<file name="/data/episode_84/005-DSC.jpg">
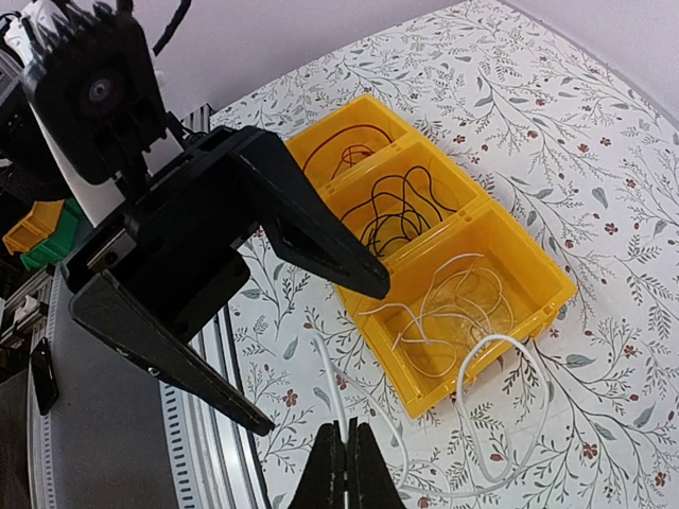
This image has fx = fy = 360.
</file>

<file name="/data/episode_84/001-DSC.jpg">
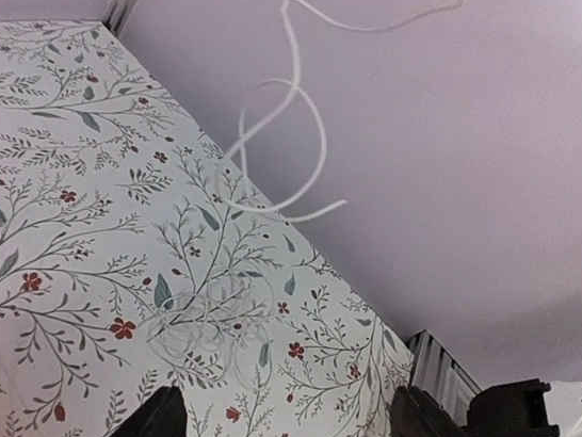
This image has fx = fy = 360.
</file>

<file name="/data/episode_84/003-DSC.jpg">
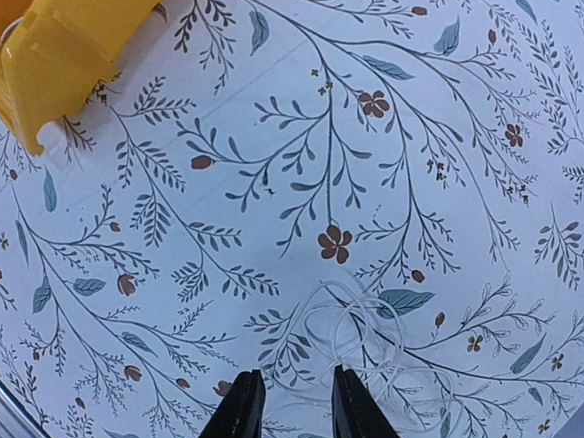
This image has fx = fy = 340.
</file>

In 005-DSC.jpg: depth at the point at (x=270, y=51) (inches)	28.2
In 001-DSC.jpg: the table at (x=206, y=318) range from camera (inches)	11.4
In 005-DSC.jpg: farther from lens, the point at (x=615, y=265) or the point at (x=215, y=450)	point at (x=215, y=450)
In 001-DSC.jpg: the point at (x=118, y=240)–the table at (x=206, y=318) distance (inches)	3.9
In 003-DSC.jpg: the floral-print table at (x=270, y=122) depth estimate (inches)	6.6
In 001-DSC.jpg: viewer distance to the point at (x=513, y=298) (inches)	16.6
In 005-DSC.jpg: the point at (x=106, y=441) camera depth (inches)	16.5
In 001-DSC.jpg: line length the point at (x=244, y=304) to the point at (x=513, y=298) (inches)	14.1
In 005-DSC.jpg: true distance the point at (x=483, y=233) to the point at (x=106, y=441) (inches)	23.3
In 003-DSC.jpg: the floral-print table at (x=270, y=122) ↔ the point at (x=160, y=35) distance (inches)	3.3
